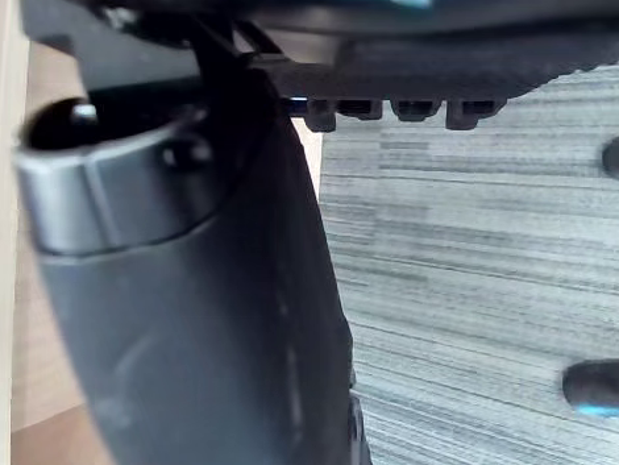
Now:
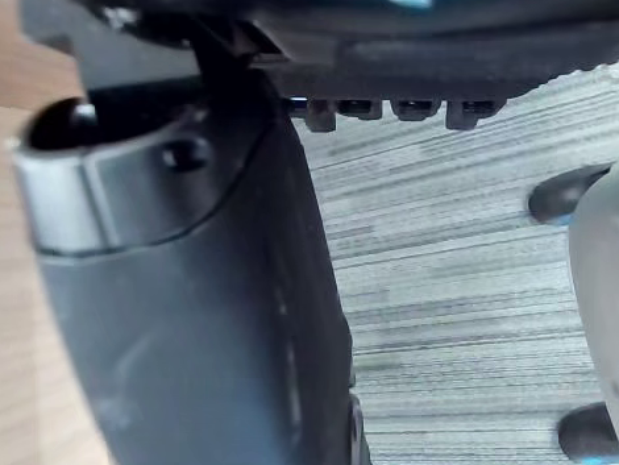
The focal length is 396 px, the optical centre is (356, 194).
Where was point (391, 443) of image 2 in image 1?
[399, 343]
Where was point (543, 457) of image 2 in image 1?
[542, 393]
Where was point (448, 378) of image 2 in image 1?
[469, 302]
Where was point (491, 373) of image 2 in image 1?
[514, 308]
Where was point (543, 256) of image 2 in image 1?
[601, 210]
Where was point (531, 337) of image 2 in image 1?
[563, 285]
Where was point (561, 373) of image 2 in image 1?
[583, 323]
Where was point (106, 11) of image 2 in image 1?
on the gripper
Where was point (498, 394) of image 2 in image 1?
[514, 327]
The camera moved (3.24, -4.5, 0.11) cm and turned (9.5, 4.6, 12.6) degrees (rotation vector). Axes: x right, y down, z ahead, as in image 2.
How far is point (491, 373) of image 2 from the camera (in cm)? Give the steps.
Same point in image 1: (514, 308)
Lens distortion: small
With the camera's turn undone = (514, 308) rotated by (-9.5, -4.6, -12.6) degrees = (515, 342)
Disparity in y = 342 - 373 = -31 px
Pixels from centre = 342 - 194 = 148 px
Depth = (focal length × move down - pixels from centre × move ahead) / disparity = (396 × (-4.5) - 148 × 0.11) / (-31) = (-1782 - 16.28) / (-31) = -1798.28 / (-31) = 58.0 cm
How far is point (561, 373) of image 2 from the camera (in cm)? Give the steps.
Same point in image 1: (583, 323)
Lens distortion: small
With the camera's turn undone = (583, 323) rotated by (-9.5, -4.6, -12.6) degrees = (584, 340)
Disparity in y = 340 - 373 = -33 px
Pixels from centre = 340 - 194 = 146 px
Depth = (focal length × move down - pixels from centre × move ahead) / disparity = (396 × (-4.5) - 146 × 0.11) / (-33) = (-1782 - 16.06) / (-33) = -1798.06 / (-33) = 54.5 cm
